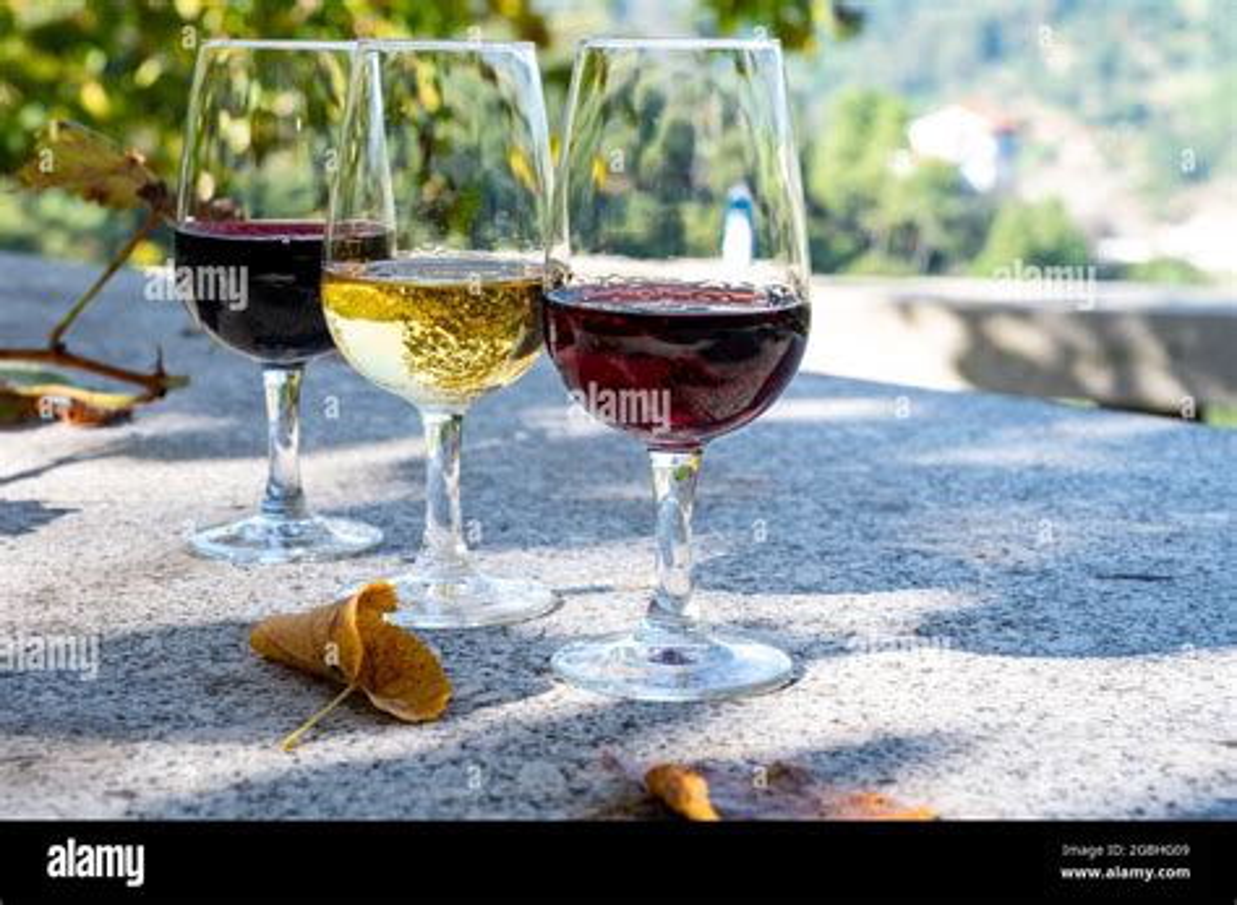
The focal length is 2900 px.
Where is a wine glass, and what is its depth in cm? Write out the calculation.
Location: (677, 306)
Endpoints: (671, 697), (677, 40)
Size in pixels = sqrt((677 - 671)^2 + (697 - 40)^2) = 657 px
Real size ≈ 16.8 cm
Distance from the camera = focal length * real size / size in pixels = 2900 * 16.8 / 657 = 74.2 cm
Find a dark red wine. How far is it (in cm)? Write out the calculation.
Location: (674, 356)
Endpoints: (549, 350), (802, 356)
Size in pixels = sqrt((802 - 549)^2 + (356 - 350)^2) = 253 px
Real size ≈ 6.4 cm
Distance from the camera = focal length * real size / size in pixels = 2900 * 6.4 / 253 = 73.4 cm
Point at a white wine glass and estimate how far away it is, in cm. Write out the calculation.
Location: (444, 272)
Endpoints: (434, 43), (455, 627)
Size in pixels = sqrt((455 - 434)^2 + (627 - 43)^2) = 584 px
Real size ≈ 16.4 cm
Distance from the camera = focal length * real size / size in pixels = 2900 * 16.4 / 584 = 81.4 cm
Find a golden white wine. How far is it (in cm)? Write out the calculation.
Location: (437, 324)
Endpoints: (327, 316), (538, 329)
Size in pixels = sqrt((538 - 327)^2 + (329 - 316)^2) = 211 px
Real size ≈ 5.8 cm
Distance from the camera = focal length * real size / size in pixels = 2900 * 5.8 / 211 = 79.7 cm
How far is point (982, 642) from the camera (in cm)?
80.2
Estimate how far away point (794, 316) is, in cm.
74.1
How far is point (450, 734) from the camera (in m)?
0.714
